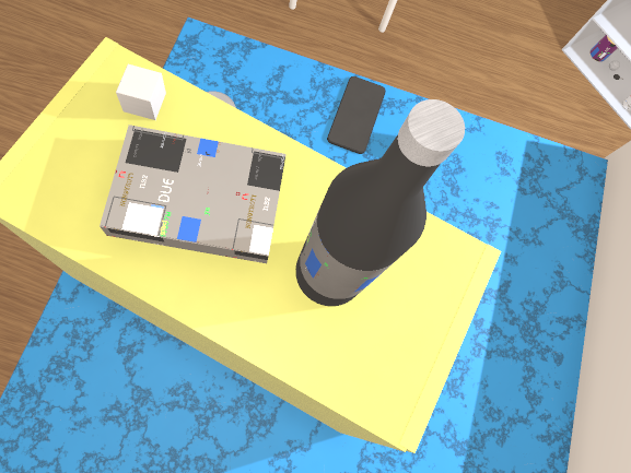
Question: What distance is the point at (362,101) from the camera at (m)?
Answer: ~0.992 metres

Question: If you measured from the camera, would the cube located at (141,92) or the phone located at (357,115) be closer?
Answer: The cube

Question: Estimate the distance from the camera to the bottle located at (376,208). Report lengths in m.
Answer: ~0.321 metres

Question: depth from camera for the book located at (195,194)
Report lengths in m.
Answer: ~0.514 metres

